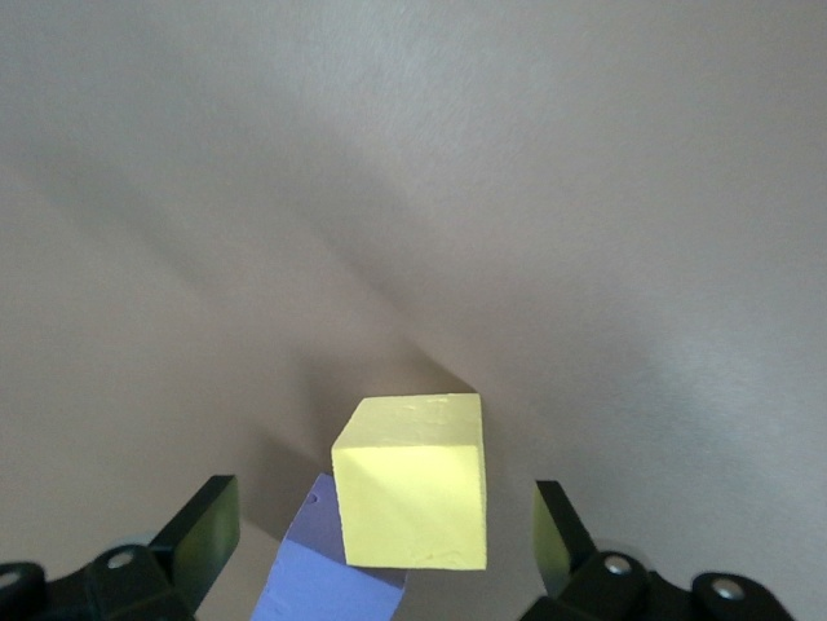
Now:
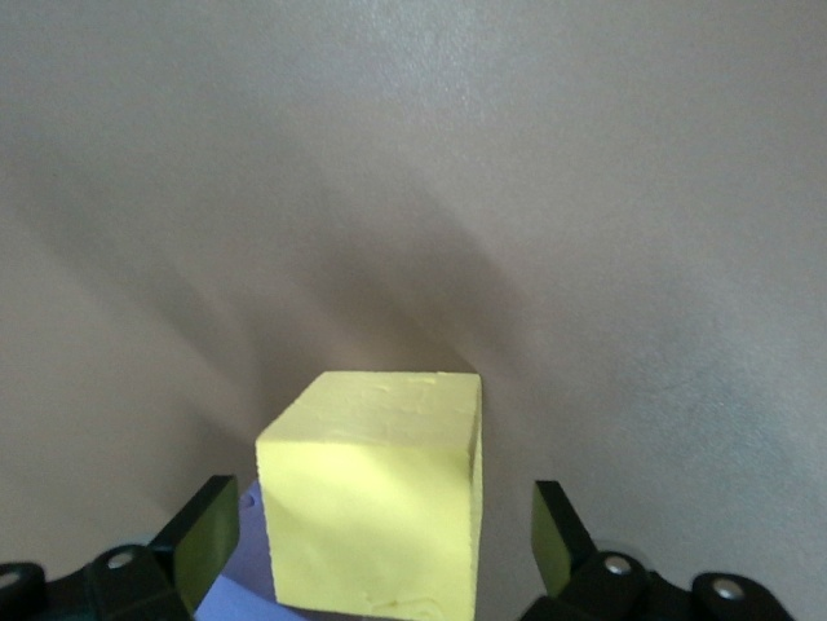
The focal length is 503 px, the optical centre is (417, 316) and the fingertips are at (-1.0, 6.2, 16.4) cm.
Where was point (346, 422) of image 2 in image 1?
[390, 432]
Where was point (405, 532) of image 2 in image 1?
[436, 505]
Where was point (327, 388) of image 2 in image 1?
[369, 410]
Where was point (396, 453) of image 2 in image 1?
[428, 450]
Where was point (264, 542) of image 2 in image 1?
[337, 521]
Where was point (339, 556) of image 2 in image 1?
[390, 526]
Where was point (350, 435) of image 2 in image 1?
[396, 441]
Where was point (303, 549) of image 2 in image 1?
[365, 523]
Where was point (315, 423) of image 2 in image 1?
[369, 434]
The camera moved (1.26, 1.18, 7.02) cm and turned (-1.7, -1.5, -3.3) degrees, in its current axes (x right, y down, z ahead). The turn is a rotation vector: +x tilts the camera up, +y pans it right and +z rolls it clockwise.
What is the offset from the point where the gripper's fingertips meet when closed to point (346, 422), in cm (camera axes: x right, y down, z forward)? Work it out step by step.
In image 1: (390, 432)
Lens distortion: small
Without the rotation = (390, 432) rotated by (1.7, 1.5, 3.3) degrees = (397, 415)
Shift in x = 397 - 346 = 51 px
Pixels from centre = 397 - 417 = -20 px
Depth = (focal length * move right - pixels from centre * move ahead) / shift = (503 * 1.26 - (-20) * 7.02) / 51 = (633.78 - (-140.4)) / 51 = 774.18 / 51 = 15.2 cm
Right of the camera = (x - centre x) * depth / focal length = (346 - 417) * 15.2 / 503 = -2.1 cm
Down from the camera = (y - centre y) * depth / focal length = (422 - 316) * 15.2 / 503 = 3.2 cm
From the fingertips = (right, down, depth) - fingertips = (-2.1, 3.2, 15.2) - (-1.0, 6.2, 16.4) = (-1.1, -3.0, -1.2) cm
Is that point where the fingertips would close? no
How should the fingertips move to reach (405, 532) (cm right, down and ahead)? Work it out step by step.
In image 1: (436, 505)
Lens distortion: small
Without the rotation = (436, 505) rotated by (1.7, 1.5, 3.3) degrees = (439, 489)
Shift in y = 489 - 532 = -43 px
Pixels from centre = 489 - 316 = 173 px
Depth = (focal length * move down - pixels from centre * move ahead) / shift = (503 * 1.18 - 173 * 7.02) / (-43) = (593.54 - 1214.46) / (-43) = -620.92 / (-43) = 14.4 cm
Right of the camera = (x - centre x) * depth / focal length = (405 - 417) * 14.4 / 503 = -0.3 cm
Down from the camera = (y - centre y) * depth / focal length = (532 - 316) * 14.4 / 503 = 6.2 cm
From the fingertips = (right, down, depth) - fingertips = (-0.3, 6.2, 14.4) - (-1.0, 6.2, 16.4) = (0.7, 0.0, -2.0) cm
Is that point where the fingertips would close? yes
